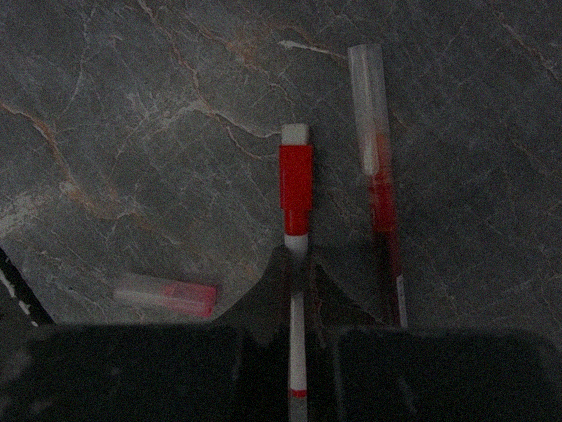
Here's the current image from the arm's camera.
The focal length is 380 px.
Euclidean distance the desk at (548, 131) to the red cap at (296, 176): 93 mm.
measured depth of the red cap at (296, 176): 136 mm.
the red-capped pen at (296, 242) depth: 142 mm.
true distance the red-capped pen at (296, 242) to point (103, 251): 84 mm.
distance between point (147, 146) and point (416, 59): 107 mm.
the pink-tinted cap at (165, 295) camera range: 161 mm.
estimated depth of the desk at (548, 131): 132 mm.
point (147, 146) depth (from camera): 153 mm.
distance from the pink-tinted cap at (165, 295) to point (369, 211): 91 mm.
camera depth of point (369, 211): 146 mm.
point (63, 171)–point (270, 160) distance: 85 mm.
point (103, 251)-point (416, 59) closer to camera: Point (416, 59).
